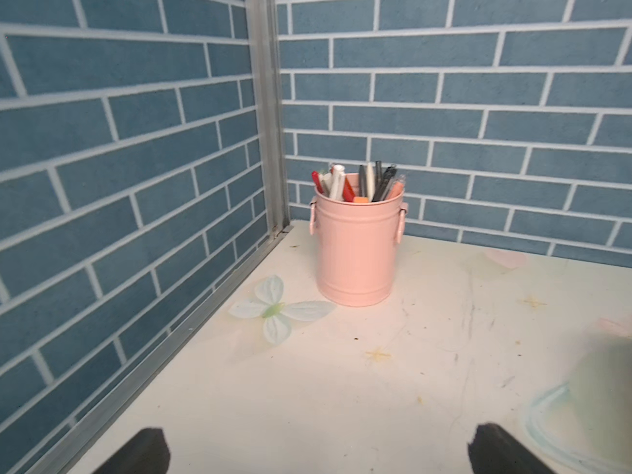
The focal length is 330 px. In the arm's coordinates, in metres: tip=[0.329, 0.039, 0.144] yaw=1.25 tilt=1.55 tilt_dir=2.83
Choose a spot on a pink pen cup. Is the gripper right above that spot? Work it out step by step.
Pink pen cup: pixel (355, 250)
Spot straight below the gripper: below the image
Gap right in the image ≈ 0.038 m
Gap up in the image ≈ 0.240 m
Image right, in the arm's axes = (cos(yaw), sin(yaw)) = (cos(1.25), sin(1.25)) = (0.315, 0.949)
Image up, in the arm's axes = (-sin(yaw), cos(yaw)) = (-0.949, 0.315)
Move = gap right × image right + gap up × image up = 0.038 × (0.315, 0.949) + 0.240 × (-0.949, 0.315) = (-0.216, 0.112) m
New position = tip + move = (0.329, 0.039) + (-0.216, 0.112) = (0.113, 0.151) m
Length of the move = √((-0.216)² + 0.112²) = 0.243 m
Lined up (within 0.02 m)? 0.243 ≥ 0.02, so no
